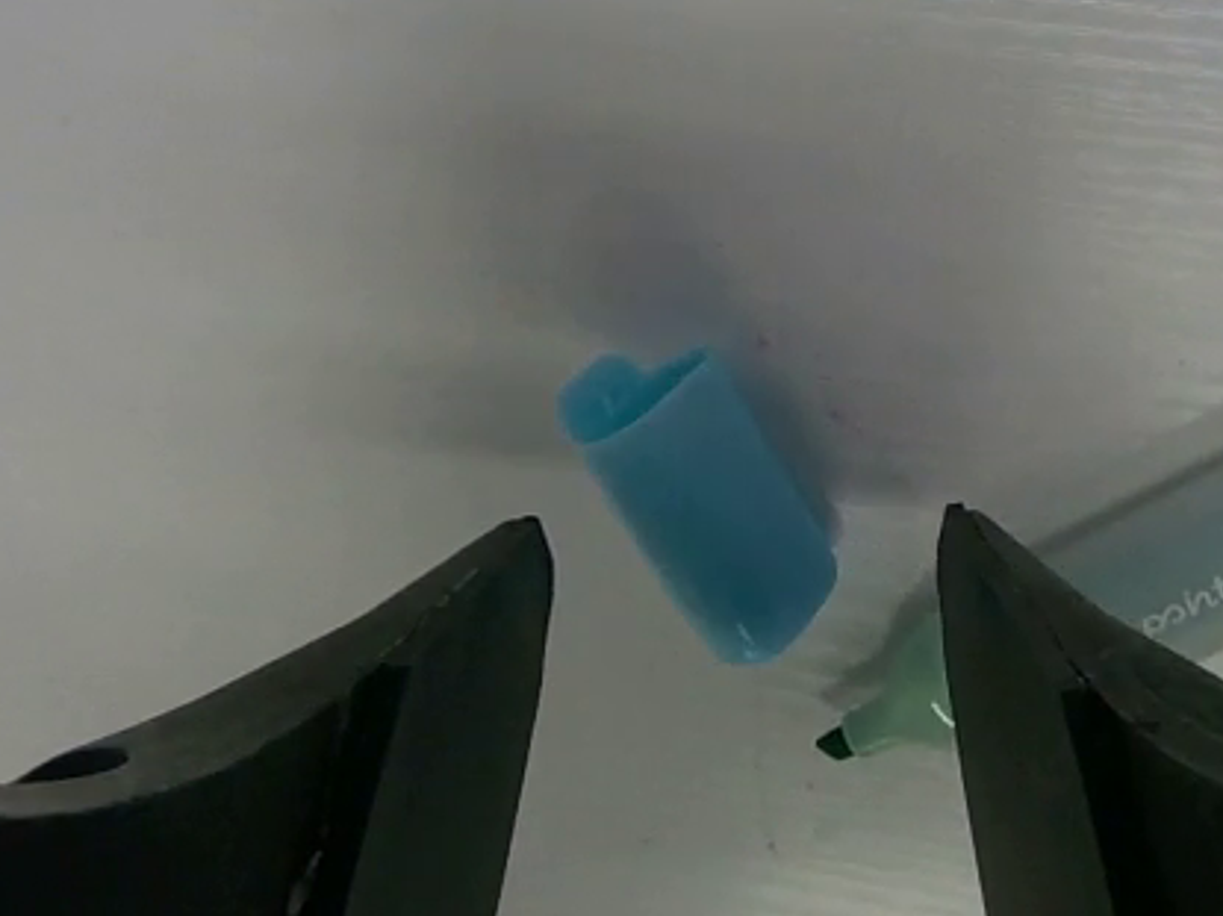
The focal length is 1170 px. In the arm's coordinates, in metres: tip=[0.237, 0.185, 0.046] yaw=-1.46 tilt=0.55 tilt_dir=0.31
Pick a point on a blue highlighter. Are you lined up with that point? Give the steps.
Blue highlighter: pixel (676, 452)
Where the gripper would land: (751, 516)
Gap right in the image ≈ -0.009 m
Gap up in the image ≈ 0.010 m
Image right, in the arm's axes = (cos(yaw), sin(yaw)) = (cos(-1.46), sin(-1.46)) = (0.111, -0.994)
Image up, in the arm's axes = (-sin(yaw), cos(yaw)) = (0.994, 0.111)
Move = gap right * image right + gap up * image up = -0.009 * (0.111, -0.994) + 0.010 * (0.994, 0.111) = (0.009, 0.010) m
Target = tip + move = (0.237, 0.185) + (0.009, 0.010) = (0.246, 0.195) m
Distance to move = sqrt(0.009^2 + 0.010^2) = 0.013 m
Lined up (within 0.02 m)? 0.013 < 0.02, so yes
